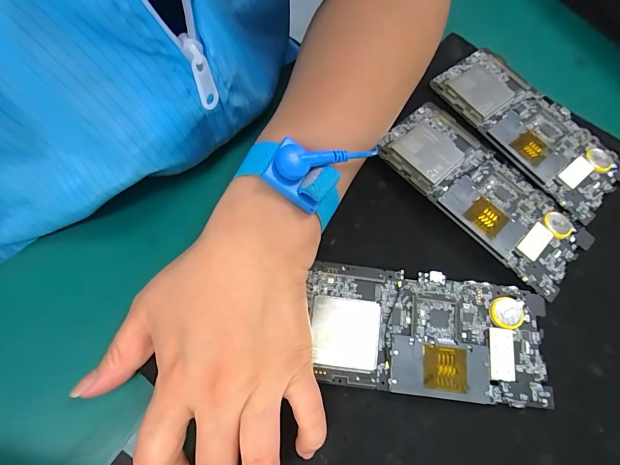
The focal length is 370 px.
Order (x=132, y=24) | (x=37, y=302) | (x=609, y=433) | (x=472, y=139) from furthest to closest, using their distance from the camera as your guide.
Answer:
1. (x=472, y=139)
2. (x=37, y=302)
3. (x=609, y=433)
4. (x=132, y=24)

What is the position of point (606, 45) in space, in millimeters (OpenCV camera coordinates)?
(276, -172, 338)

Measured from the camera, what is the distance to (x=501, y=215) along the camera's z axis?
241mm

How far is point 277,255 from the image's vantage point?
18.5 centimetres

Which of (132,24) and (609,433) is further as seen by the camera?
(609,433)

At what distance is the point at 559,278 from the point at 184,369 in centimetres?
22.9

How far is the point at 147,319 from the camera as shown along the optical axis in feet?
0.634

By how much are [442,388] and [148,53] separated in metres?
0.224

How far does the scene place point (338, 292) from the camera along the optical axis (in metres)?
0.225

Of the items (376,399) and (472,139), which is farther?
(472,139)

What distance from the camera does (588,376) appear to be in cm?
20.2

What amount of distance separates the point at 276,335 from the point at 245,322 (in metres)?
0.017

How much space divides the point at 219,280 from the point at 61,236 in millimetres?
132

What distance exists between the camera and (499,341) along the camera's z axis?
20.7 centimetres

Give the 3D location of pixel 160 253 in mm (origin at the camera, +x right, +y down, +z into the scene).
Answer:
(-96, 14, 244)

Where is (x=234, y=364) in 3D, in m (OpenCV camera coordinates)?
(-0.036, 0.063, 0.173)

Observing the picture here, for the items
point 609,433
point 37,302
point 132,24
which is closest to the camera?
point 132,24

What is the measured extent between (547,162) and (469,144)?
0.056 m

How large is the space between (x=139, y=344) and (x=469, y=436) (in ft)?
0.613

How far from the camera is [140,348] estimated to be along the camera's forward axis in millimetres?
200

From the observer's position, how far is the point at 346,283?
227 millimetres

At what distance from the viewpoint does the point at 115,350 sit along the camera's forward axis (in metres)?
0.198

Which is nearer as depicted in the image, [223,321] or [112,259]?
[223,321]
